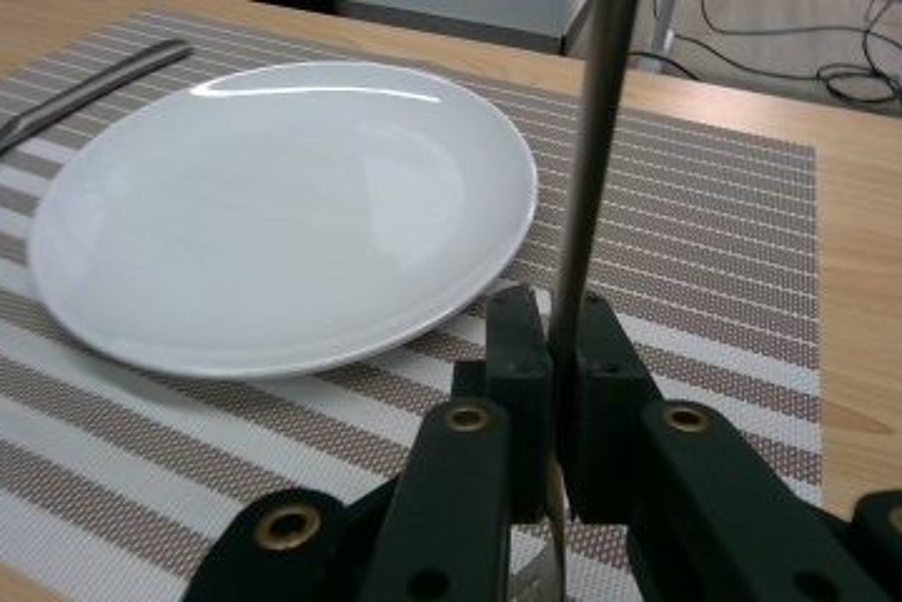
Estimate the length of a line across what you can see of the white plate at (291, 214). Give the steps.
Physical size ≈ 19.3 cm
Edge pixels: (33, 270), (534, 170)
Apparent size = √((534 - 33)² + (270 - 170)²) = 511 px
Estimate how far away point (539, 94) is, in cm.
31.5
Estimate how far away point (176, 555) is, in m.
0.149
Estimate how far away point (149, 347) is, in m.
0.173
